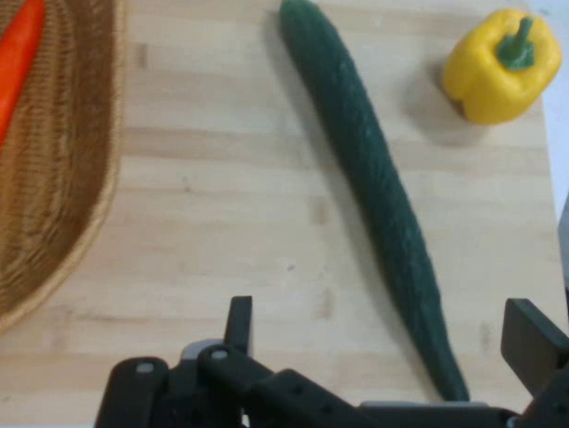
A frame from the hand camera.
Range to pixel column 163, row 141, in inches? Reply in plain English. Pixel column 163, row 141 is at a depth of 17.1 inches.
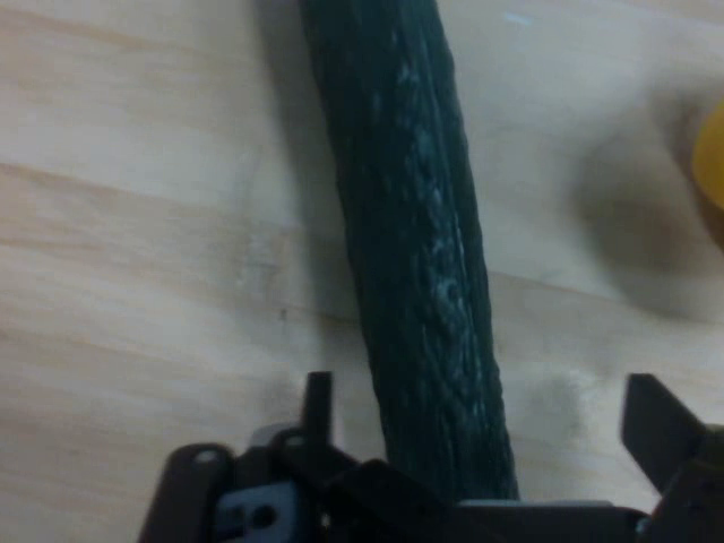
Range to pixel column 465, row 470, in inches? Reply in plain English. Pixel column 465, row 470 is at a depth of 7.3 inches.
